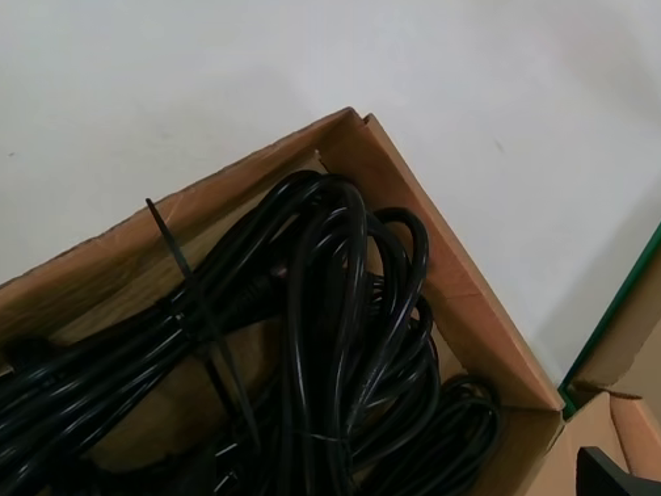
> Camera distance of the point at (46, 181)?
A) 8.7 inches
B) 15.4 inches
A
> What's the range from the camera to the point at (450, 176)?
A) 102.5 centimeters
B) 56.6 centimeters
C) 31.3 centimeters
C
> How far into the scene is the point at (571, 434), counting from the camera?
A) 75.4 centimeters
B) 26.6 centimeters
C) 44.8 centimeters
B
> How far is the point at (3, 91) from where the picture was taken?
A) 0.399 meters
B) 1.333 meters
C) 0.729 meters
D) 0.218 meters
D
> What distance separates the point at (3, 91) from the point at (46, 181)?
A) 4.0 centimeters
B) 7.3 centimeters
A
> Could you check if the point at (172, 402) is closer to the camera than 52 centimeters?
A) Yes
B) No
A
